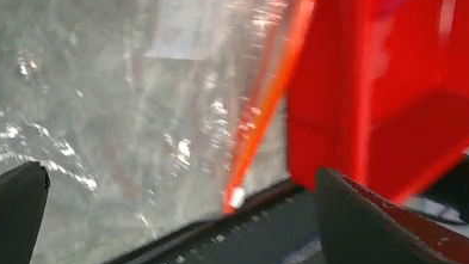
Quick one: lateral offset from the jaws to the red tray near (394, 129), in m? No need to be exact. Right by 0.19 m.
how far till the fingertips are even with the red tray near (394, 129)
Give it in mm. 203 mm.
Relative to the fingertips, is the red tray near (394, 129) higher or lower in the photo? Higher.
